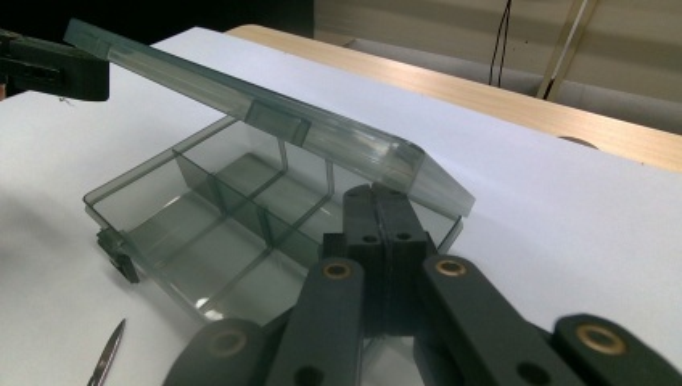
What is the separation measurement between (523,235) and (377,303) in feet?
0.64

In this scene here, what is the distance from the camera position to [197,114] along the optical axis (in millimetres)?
362

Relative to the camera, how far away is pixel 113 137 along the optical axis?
33.9 cm

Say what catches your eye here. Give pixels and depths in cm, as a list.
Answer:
- scissors [105,359]: 18.4 cm

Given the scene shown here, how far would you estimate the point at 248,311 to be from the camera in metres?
0.20

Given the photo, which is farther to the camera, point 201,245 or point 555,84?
point 555,84

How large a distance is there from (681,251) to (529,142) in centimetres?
13.0

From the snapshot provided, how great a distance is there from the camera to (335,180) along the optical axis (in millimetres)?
261

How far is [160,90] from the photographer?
0.40 metres

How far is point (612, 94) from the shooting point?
128.9cm

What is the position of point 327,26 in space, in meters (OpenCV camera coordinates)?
(-0.062, -0.790, 1.659)

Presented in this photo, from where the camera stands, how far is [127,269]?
0.20 meters

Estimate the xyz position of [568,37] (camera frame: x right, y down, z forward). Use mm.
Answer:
(795, -539, 1208)

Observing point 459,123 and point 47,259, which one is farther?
point 459,123

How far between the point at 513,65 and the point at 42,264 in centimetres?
153.2

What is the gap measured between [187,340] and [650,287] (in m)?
0.27

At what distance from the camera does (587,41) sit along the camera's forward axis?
47.03 inches
